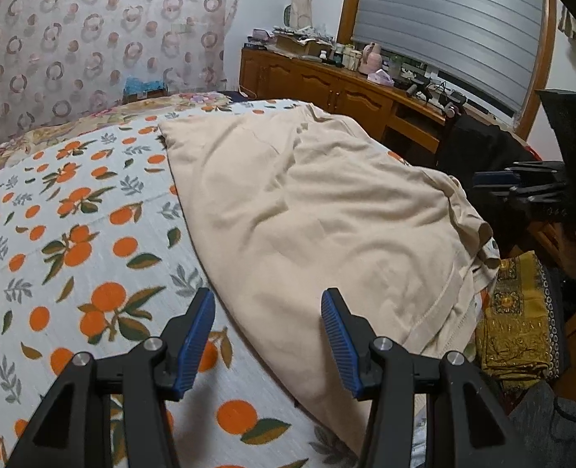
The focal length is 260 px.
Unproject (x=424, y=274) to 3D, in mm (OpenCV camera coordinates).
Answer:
(99, 29, 166)

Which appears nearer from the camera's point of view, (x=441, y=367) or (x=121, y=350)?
(x=441, y=367)

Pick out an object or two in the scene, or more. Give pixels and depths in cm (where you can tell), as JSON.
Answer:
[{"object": "beige garment", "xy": [313, 210], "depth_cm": 21.2}, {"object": "gold patterned cloth", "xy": [518, 318]}]

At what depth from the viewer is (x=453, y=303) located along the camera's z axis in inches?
6.55

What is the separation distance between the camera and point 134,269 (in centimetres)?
15.9

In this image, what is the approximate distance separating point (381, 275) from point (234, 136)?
0.225 m

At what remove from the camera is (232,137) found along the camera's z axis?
11.01 inches

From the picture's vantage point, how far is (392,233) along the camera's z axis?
0.195 m

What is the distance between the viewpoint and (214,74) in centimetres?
182.5

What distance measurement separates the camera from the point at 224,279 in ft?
0.526

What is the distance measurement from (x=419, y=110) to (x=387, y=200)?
1.143 meters

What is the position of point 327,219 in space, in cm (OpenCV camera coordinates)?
(3.2, -1.2, 20.3)

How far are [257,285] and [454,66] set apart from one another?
5.876ft

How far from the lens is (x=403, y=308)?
0.493ft

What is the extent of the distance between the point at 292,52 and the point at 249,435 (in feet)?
6.542

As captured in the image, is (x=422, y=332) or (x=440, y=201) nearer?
(x=422, y=332)

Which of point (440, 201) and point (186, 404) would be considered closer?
point (186, 404)

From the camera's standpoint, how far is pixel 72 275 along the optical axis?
139mm
